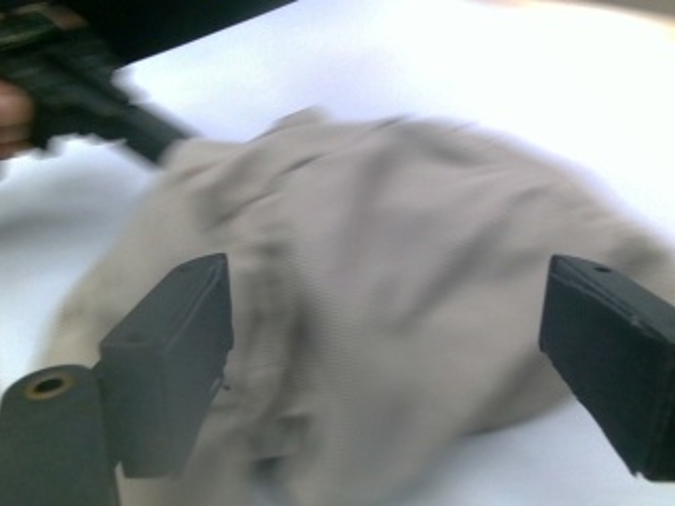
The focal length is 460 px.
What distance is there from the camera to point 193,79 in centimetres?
41.2

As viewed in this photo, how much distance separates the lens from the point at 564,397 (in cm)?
16.9

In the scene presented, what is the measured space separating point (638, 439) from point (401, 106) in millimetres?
288

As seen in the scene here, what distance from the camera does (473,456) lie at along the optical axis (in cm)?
16.0

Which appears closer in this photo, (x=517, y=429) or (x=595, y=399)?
(x=595, y=399)

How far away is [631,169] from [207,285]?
24.7 cm

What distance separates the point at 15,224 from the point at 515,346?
310 millimetres

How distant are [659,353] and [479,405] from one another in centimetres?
11.1

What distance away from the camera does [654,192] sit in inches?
9.07

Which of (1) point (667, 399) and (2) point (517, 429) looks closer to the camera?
(1) point (667, 399)

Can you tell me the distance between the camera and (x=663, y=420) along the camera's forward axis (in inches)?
2.65

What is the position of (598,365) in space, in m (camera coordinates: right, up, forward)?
(0.047, -0.020, 0.081)

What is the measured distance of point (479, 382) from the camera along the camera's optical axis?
17.5cm

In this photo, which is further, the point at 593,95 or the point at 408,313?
the point at 593,95

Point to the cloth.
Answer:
(395,262)

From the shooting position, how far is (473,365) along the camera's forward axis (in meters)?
0.180

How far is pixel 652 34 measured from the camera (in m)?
0.343

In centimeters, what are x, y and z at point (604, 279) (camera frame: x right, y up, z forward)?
(5.1, -0.5, 8.6)
